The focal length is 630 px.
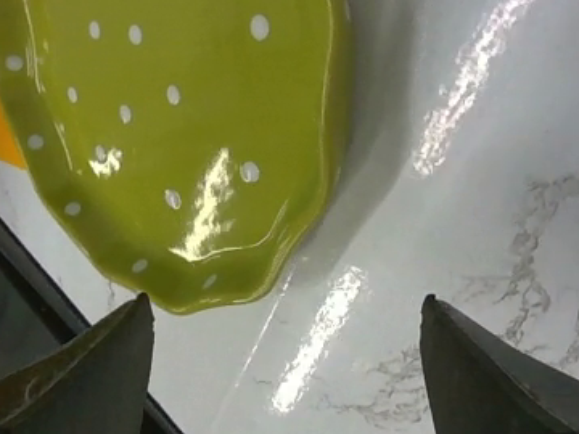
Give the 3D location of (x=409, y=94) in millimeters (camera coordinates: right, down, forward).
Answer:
(35, -36, 182)

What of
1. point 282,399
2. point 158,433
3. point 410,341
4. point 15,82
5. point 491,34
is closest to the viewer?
point 491,34

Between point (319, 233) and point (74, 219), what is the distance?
126 millimetres

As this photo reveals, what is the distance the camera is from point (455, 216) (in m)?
0.18

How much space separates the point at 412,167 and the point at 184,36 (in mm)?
94

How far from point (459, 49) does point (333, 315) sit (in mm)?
105

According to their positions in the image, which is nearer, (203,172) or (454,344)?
(454,344)

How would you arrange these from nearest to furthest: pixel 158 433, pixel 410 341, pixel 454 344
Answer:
pixel 454 344 < pixel 410 341 < pixel 158 433

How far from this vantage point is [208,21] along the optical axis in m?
0.21

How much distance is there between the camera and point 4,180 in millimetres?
369

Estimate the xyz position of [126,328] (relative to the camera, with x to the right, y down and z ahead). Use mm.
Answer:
(-32, 22, 124)

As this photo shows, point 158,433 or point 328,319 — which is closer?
point 328,319

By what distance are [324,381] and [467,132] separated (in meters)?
0.12

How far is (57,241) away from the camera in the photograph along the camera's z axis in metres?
0.35

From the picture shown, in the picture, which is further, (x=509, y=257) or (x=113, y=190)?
(x=113, y=190)

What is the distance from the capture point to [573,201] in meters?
0.16

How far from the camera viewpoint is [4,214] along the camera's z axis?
1.258ft

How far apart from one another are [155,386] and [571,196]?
23.8 centimetres

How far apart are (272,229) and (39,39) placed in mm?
148

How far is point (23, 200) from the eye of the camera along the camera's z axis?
36.0cm

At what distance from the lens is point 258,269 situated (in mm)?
221

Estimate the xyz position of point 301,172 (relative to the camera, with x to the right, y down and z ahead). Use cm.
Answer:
(0.4, -1.4, 20.4)

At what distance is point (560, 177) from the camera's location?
161 millimetres
